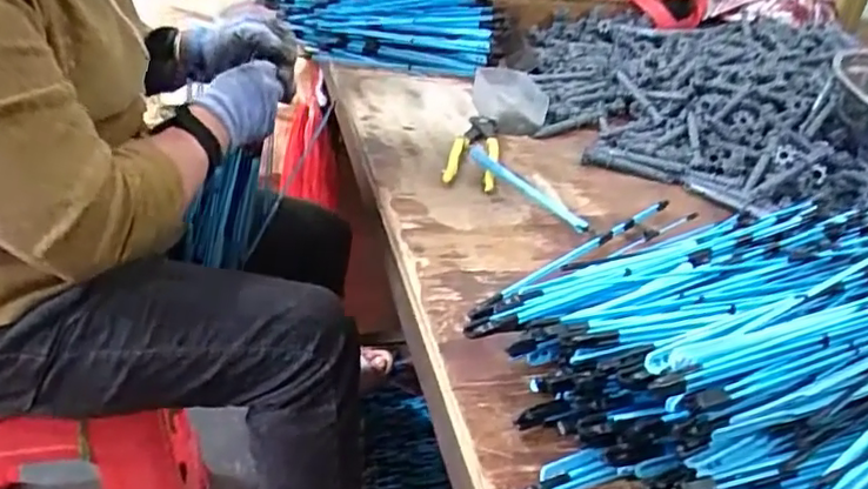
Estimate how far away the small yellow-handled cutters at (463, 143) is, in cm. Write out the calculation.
Endpoints: (496, 124), (482, 188)
Actual size ≈ 6.6 cm
Size in the image = √((496 − 482)² + (188 − 124)²) = 66 px
Focal length ≈ 720 px
Depth = focal length × actual size ÷ size in the image = 720 × 6.6 ÷ 66 = 72.0 cm
